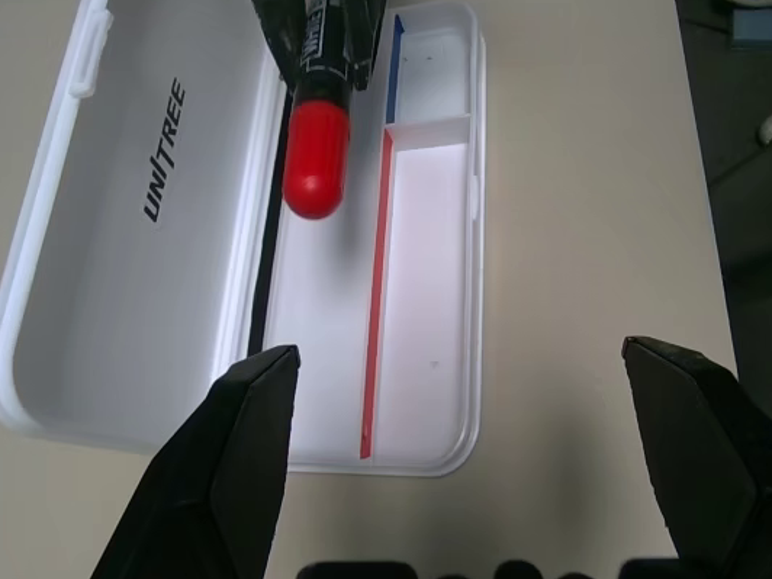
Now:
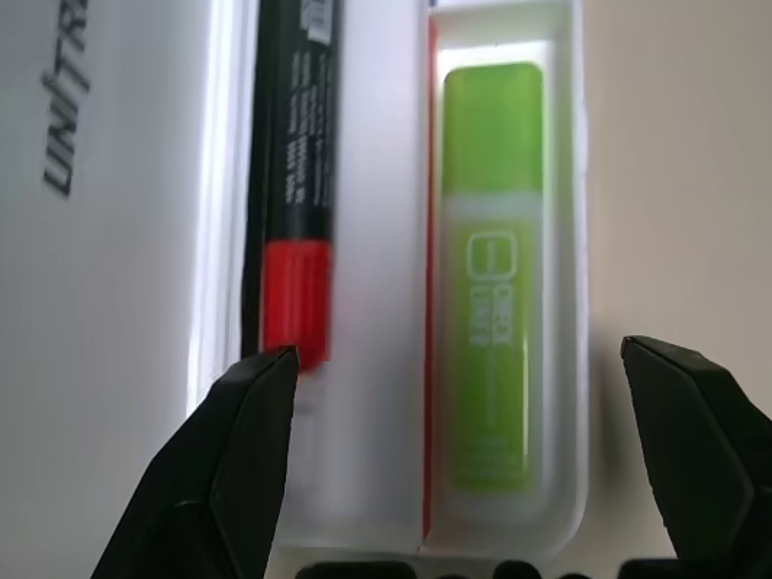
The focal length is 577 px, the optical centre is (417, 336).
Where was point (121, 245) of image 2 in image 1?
[181, 256]
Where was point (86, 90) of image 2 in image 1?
[172, 166]
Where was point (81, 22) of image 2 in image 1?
[174, 131]
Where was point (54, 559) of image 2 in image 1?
[123, 422]
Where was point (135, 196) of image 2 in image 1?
[192, 229]
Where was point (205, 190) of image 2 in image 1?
[236, 234]
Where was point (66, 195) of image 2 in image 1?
[154, 222]
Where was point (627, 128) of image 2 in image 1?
[513, 196]
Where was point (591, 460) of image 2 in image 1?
[482, 411]
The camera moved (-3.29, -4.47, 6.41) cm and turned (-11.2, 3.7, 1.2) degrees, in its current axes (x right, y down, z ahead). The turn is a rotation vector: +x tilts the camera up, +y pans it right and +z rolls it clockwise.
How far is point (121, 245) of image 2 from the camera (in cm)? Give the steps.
Same point in image 1: (181, 256)
Lens distortion: small
With the camera's turn undone = (181, 256) rotated by (11.2, -3.7, -1.2) degrees = (120, 138)
Shift in y = 138 - 245 = -107 px
Pixels from centre = 138 - 336 = -198 px
Depth = (focal length * move down - pixels from centre * move ahead) / shift = (577 * (-4.47) - (-198) * 6.41) / (-107) = (-2579.19 - (-1269.18)) / (-107) = -1310.01 / (-107) = 12.2 cm
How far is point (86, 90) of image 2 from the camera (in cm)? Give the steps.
Same point in image 1: (172, 166)
Lens distortion: small
With the camera's turn undone = (172, 166) rotated by (11.2, -3.7, -1.2) degrees = (99, 32)
Shift in y = 32 - 90 = -58 px
Pixels from centre = 32 - 336 = -304 px
Depth = (focal length * move down - pixels from centre * move ahead) / shift = (577 * (-4.47) - (-304) * 6.41) / (-58) = (-2579.19 - (-1948.64)) / (-58) = -630.55 / (-58) = 10.9 cm
